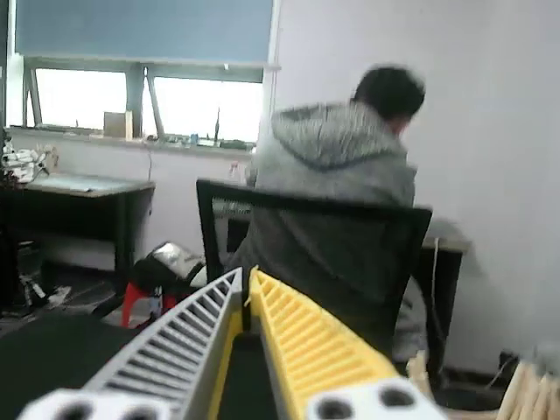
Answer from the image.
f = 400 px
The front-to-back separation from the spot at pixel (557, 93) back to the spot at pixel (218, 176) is 0.84 metres.
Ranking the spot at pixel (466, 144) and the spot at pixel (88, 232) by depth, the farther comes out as the spot at pixel (88, 232).
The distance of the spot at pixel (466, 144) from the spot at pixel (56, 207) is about 2.18 metres.
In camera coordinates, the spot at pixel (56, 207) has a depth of 2.32 metres.
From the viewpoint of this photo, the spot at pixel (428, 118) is 1.71 metres away.
